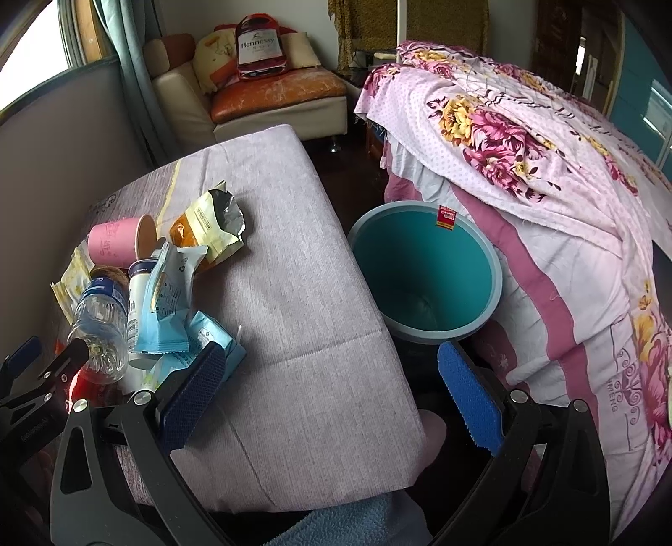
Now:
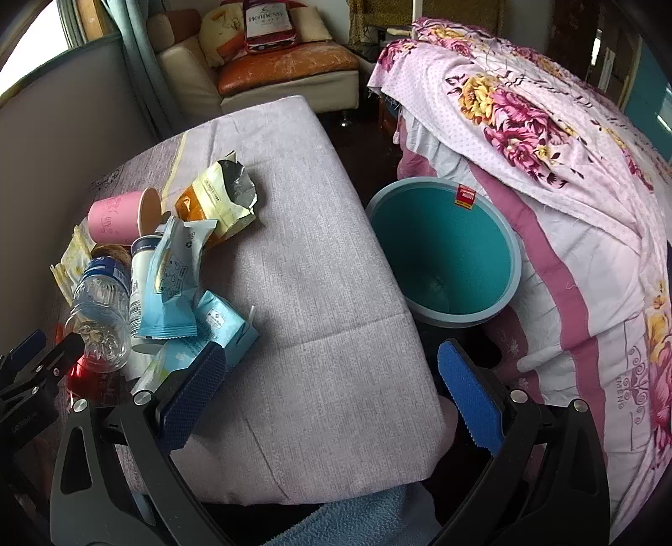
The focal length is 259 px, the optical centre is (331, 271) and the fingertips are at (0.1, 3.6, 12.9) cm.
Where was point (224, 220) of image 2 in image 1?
[214, 246]
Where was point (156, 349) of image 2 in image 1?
[151, 364]
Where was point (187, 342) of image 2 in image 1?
[179, 357]
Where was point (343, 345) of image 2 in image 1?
[324, 361]
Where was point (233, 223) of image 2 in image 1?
[223, 249]
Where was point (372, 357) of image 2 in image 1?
[351, 372]
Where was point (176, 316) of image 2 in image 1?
[170, 333]
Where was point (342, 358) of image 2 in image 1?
[323, 373]
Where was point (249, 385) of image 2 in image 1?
[237, 399]
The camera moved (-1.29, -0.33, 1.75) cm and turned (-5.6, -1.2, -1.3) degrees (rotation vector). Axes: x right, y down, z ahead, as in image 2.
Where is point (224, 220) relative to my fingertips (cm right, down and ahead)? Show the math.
In image 1: (214, 246)
Lens distortion: small
Corrected for the turn = (214, 246) rotated by (5.6, 1.2, 1.3) degrees = (220, 218)
Disparity in x = 220 − 224 = -4 px, too small to triangulate
Estimated depth ≈ 24.2 cm
Right of the camera ≈ -10.8 cm
Down from the camera ≈ -5.1 cm
From the fingertips = (right, down, depth) − fingertips = (-10.8, -5.1, 24.2) − (0.1, 3.6, 12.9) = (-10.9, -8.7, 11.3) cm
Between the fingers? no
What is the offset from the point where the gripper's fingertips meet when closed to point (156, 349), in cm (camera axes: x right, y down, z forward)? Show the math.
In image 1: (151, 364)
Lens distortion: too large to triangulate
Estimated depth ≈ 18.2 cm
Right of the camera ≈ -15.4 cm
Down from the camera ≈ 6.9 cm
From the fingertips = (right, down, depth) − fingertips = (-15.4, 6.9, 18.2) − (0.1, 3.6, 12.9) = (-15.5, 3.3, 5.3) cm
Between the fingers? no
